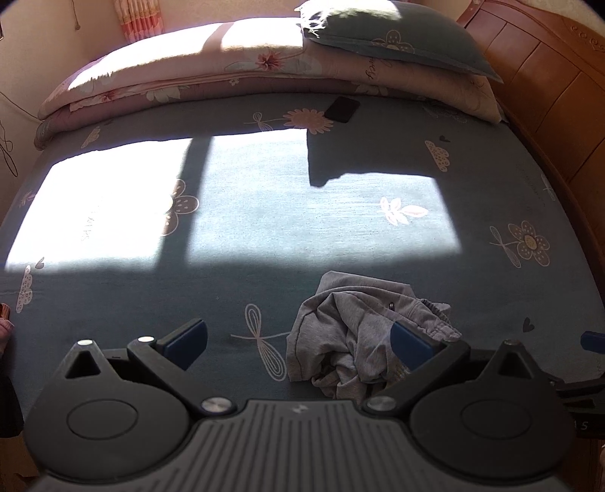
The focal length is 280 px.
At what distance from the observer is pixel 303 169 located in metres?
0.653

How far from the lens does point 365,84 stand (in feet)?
2.711

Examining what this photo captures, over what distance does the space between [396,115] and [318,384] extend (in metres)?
0.833

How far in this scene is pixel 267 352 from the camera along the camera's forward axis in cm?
44.1

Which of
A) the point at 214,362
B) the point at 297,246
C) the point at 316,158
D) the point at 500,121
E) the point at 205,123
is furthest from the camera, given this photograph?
the point at 500,121

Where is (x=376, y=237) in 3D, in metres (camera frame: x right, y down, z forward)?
(0.158, -0.036, 0.563)

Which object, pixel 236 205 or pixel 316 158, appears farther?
pixel 316 158

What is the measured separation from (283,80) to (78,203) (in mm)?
737

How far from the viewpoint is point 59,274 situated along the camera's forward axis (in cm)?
48.8

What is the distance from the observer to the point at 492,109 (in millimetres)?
804

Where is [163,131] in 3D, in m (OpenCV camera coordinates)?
(-0.418, -0.379, 0.736)

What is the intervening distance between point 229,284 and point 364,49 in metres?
0.785

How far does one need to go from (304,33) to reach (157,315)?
31.05 inches

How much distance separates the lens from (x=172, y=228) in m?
0.559

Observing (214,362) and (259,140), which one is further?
(259,140)

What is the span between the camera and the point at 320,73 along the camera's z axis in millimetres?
770

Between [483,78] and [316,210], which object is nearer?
[316,210]

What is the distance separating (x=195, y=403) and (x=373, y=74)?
0.969m

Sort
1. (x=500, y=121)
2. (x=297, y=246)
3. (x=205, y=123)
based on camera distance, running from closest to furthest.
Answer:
(x=297, y=246), (x=205, y=123), (x=500, y=121)

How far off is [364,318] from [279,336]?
0.480ft

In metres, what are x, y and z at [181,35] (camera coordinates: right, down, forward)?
(-0.461, -0.858, 0.782)

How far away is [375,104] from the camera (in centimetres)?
84.1

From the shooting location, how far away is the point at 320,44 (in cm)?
71.2
